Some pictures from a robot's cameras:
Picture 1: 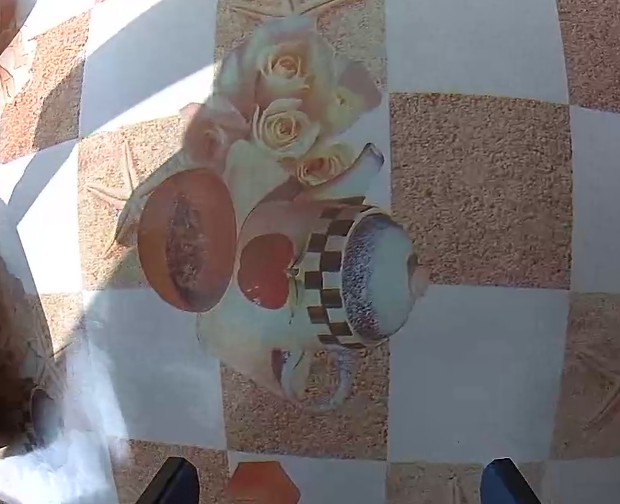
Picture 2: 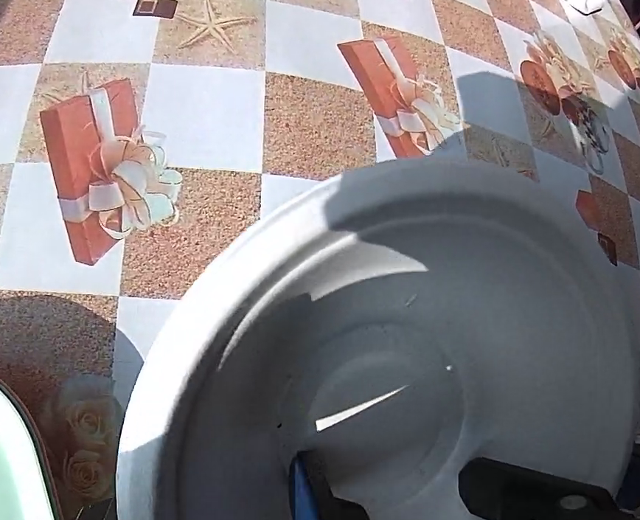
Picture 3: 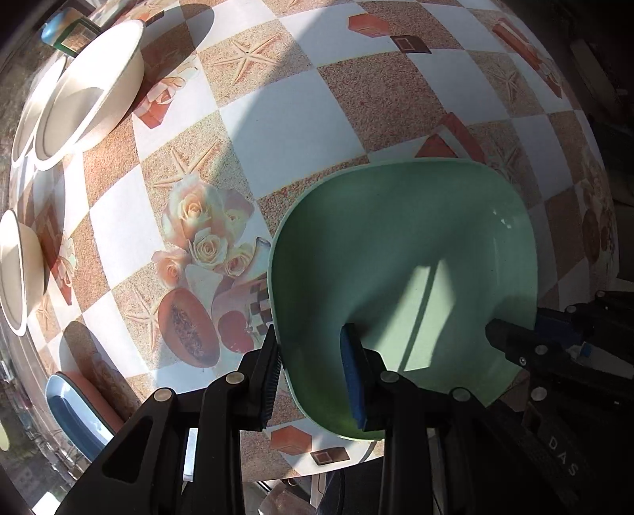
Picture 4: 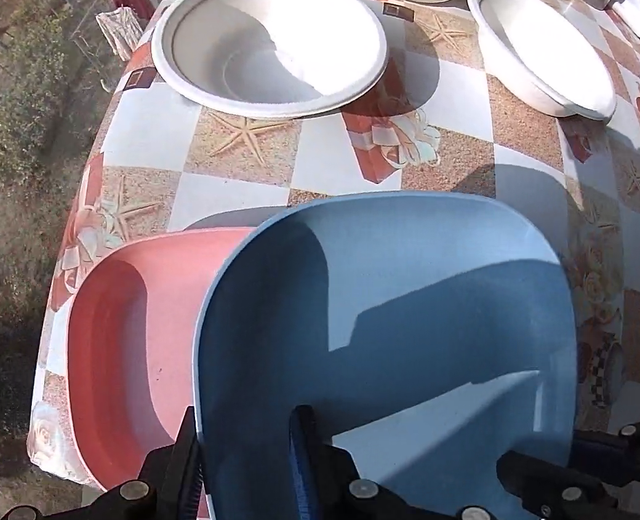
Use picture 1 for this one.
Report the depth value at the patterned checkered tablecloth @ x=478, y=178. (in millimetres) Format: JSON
{"result_mm": 150}
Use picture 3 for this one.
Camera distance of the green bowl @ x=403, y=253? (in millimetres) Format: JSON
{"result_mm": 116}
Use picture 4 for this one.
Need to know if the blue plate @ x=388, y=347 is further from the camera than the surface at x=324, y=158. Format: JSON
{"result": false}
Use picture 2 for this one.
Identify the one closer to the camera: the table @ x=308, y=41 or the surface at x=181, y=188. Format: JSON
{"result": "surface at x=181, y=188"}
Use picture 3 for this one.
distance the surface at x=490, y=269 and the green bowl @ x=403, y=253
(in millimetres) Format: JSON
{"result_mm": 56}
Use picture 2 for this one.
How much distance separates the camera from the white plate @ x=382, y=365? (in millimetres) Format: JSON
{"result_mm": 137}
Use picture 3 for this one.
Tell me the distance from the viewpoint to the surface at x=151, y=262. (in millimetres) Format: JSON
{"result_mm": 134}
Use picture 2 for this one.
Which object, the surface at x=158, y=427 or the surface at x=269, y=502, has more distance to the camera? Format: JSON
{"result": "surface at x=269, y=502"}
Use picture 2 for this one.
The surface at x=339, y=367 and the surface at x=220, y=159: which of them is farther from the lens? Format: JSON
{"result": "surface at x=220, y=159"}
